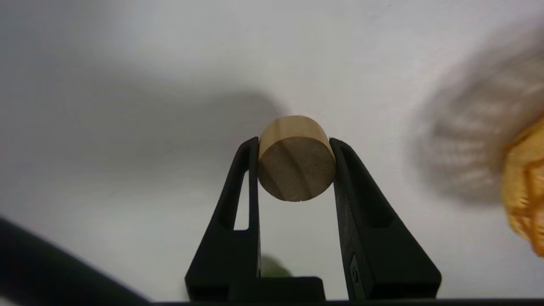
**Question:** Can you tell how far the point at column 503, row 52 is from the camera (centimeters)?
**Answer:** about 14.2cm

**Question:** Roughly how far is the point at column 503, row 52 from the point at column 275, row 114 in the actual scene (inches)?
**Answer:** about 4.9in

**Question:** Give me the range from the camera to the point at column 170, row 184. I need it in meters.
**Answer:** about 0.173m

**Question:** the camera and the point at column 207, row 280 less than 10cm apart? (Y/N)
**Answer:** Y

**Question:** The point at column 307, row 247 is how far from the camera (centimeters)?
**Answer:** about 19.7cm

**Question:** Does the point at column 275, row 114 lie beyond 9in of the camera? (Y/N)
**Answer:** N

